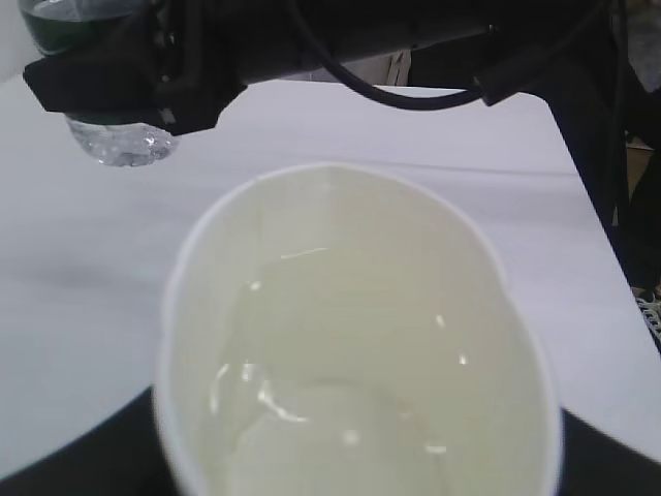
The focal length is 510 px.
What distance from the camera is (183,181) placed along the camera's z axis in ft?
1.250

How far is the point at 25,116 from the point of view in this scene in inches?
18.35

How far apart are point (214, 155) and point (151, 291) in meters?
0.159

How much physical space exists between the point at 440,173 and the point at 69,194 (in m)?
0.273

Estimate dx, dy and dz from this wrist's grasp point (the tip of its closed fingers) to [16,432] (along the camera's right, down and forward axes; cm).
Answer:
(-13.6, 5.4, 9.7)

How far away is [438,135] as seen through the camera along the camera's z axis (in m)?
0.445

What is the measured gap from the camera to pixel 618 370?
246 mm

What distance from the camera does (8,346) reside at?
254 millimetres

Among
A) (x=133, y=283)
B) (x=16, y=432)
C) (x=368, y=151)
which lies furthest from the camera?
(x=368, y=151)

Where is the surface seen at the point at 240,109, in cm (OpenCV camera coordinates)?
(-8.6, -11.7, 48.7)

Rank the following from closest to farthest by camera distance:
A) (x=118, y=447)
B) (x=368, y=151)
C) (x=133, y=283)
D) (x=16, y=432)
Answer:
(x=118, y=447)
(x=16, y=432)
(x=133, y=283)
(x=368, y=151)

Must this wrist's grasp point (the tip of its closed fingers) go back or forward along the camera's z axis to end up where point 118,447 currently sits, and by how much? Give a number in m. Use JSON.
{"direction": "back", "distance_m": 0.048}

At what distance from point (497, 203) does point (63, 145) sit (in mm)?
347

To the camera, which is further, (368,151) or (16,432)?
(368,151)

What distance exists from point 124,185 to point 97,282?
0.105 metres

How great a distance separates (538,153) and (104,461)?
1.363ft

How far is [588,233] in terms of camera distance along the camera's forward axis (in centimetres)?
33.4

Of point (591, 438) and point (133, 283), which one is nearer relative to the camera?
point (591, 438)

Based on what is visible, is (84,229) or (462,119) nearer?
(84,229)

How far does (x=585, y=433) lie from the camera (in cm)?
7.5

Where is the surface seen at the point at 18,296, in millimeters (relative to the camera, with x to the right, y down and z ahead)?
(-172, 36, 282)

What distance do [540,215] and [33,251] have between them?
328 mm

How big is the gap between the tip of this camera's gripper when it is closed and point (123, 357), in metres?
0.168

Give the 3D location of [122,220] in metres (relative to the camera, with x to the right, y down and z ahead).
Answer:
(-0.138, -0.007, 0.340)

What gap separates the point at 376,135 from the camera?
44.4cm

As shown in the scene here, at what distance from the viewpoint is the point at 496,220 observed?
0.342 meters

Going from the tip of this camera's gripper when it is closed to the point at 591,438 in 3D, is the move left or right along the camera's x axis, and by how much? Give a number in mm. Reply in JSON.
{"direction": "right", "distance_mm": 35}
